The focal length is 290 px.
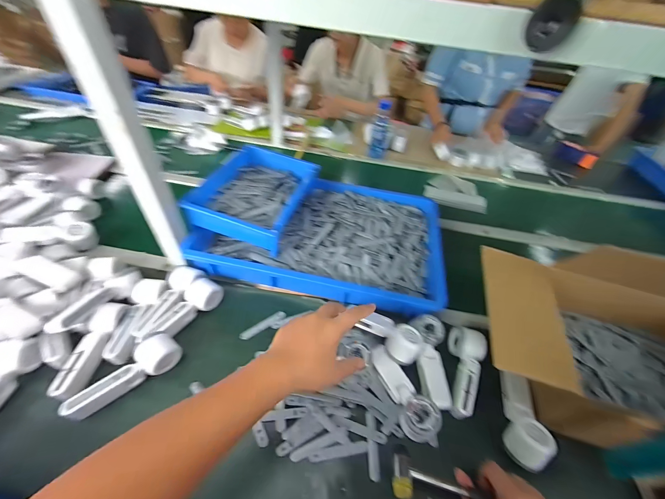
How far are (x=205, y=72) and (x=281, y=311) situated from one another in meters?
1.392

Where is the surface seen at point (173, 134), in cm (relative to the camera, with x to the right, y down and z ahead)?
(-60.7, -43.6, 109.2)

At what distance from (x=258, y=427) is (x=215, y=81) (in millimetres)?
1537

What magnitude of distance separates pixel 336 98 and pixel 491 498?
4.456ft

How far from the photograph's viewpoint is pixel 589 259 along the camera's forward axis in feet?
2.272

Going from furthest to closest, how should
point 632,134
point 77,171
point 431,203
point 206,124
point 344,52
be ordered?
point 632,134
point 344,52
point 206,124
point 77,171
point 431,203

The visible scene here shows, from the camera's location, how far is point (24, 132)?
110.2 cm

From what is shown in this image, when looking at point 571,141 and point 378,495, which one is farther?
point 571,141

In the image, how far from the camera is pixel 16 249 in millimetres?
604

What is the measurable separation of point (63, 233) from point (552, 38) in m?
0.987

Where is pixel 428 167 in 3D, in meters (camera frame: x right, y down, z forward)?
(0.399, -0.338, 1.187)

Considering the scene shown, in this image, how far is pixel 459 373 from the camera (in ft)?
1.808

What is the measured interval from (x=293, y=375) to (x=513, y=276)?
607mm

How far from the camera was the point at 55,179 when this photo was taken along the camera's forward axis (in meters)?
0.790

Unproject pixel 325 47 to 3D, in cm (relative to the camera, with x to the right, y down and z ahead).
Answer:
(-3.5, -103.2, 146.6)

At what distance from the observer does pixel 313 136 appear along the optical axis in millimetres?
1187

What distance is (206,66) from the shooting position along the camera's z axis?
154.8cm

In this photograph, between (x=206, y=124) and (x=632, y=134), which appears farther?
(x=632, y=134)

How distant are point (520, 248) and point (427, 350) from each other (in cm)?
79.7

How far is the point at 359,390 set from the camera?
528 mm

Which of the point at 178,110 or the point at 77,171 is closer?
the point at 77,171

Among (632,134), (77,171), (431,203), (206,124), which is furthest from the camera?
(632,134)

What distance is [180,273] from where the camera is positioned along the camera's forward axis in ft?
2.009
